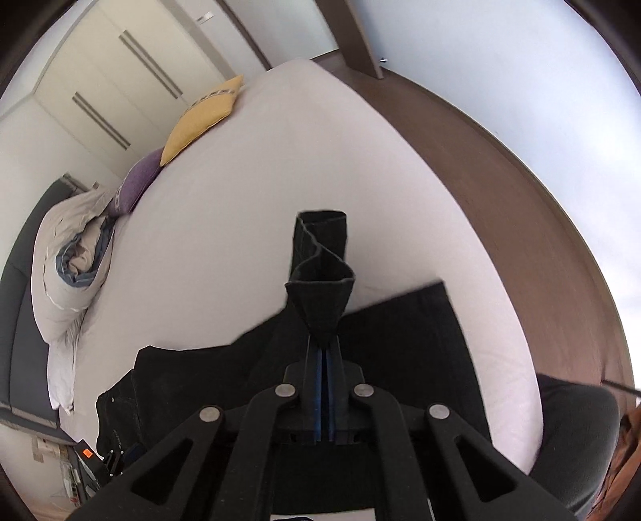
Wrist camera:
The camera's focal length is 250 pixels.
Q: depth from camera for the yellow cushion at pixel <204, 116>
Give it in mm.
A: roughly 809 millimeters
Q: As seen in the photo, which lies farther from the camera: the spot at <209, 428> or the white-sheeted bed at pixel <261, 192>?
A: the white-sheeted bed at pixel <261, 192>
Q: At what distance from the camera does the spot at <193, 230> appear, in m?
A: roughly 0.486 meters
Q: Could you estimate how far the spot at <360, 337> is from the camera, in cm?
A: roughly 22.2 centimeters
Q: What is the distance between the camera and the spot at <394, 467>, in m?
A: roughly 0.045 meters
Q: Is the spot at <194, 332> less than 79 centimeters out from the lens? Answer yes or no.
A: yes
